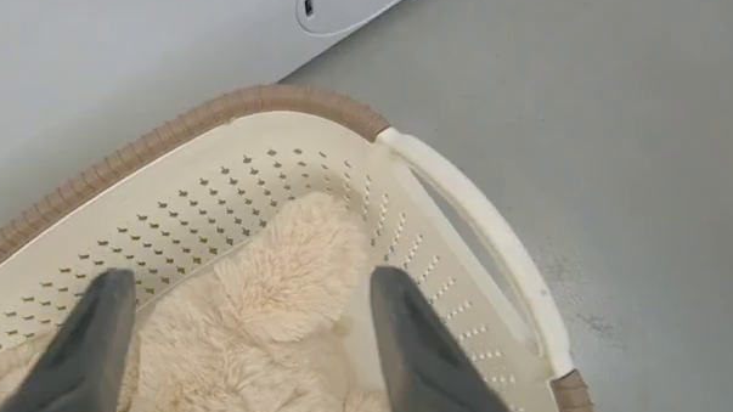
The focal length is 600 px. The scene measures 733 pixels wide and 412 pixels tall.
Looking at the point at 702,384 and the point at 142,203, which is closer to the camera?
the point at 142,203

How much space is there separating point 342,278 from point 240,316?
2.12 inches

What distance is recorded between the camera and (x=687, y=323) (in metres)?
0.381

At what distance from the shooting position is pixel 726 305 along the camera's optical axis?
1.258ft

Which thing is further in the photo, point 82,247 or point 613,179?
point 613,179

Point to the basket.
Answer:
[225, 174]

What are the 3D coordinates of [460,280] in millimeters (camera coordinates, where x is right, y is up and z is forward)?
(37, -32, 260)

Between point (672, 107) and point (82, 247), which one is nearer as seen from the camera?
point (82, 247)

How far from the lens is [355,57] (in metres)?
0.429

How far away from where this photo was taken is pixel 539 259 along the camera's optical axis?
0.393m

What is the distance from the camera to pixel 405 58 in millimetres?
428

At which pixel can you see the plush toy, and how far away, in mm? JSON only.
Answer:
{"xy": [225, 410], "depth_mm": 267}

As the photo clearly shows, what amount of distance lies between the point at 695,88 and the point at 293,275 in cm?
29.6

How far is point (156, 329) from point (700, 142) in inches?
13.83

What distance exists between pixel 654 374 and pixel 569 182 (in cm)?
12.6

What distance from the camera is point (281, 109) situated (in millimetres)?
261

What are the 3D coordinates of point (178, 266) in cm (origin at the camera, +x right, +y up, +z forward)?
(-11.5, -3.7, 34.5)

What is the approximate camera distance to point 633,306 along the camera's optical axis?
38.5 centimetres

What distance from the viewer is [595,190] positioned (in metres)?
0.404
